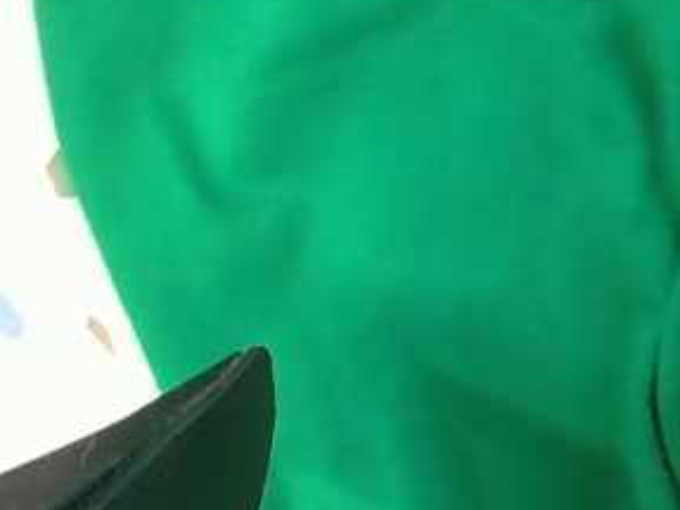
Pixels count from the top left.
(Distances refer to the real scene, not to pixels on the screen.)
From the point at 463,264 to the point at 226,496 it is 2 in.
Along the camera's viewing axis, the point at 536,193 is 6 in out.
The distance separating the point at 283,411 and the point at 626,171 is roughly 3 in.
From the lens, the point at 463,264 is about 6 in away.
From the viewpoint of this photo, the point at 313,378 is 7 in away.
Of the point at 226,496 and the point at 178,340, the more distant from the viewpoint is the point at 178,340.
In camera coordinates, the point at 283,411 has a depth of 7 in.
